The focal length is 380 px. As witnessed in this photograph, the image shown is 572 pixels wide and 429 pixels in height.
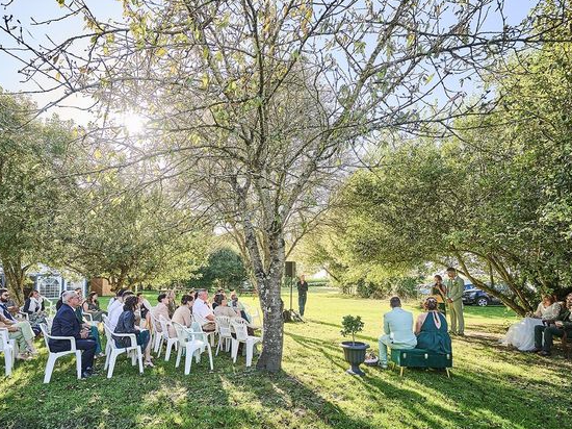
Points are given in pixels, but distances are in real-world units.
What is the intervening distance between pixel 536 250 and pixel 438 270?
24.6 ft

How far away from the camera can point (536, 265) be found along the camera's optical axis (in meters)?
8.10

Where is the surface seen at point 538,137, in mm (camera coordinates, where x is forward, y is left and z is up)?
(7435, -4723, 1429)

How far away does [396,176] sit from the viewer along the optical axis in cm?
1045

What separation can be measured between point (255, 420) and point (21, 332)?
6.30 metres

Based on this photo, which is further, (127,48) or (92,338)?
(92,338)

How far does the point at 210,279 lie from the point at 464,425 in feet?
104

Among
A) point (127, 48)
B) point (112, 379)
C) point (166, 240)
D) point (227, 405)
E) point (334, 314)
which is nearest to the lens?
point (127, 48)

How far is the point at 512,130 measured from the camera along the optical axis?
7.50 m

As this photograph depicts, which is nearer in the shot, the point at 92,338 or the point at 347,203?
the point at 92,338

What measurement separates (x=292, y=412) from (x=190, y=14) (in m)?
5.04

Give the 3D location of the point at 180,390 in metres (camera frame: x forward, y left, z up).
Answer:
(5.94, 1.67, -2.79)

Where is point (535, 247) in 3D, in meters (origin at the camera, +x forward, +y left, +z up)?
(8.16, -5.15, -0.68)

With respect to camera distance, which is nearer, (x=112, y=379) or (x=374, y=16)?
(x=374, y=16)

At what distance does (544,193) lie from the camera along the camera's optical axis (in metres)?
7.06

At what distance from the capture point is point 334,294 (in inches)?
1558

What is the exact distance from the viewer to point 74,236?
504 inches

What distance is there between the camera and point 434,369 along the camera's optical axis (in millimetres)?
7589

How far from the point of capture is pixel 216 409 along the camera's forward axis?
5134mm

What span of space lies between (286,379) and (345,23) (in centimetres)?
561

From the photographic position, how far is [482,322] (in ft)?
56.3

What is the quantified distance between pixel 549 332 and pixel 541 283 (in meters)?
1.36

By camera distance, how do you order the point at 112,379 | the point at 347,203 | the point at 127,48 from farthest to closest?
1. the point at 347,203
2. the point at 112,379
3. the point at 127,48
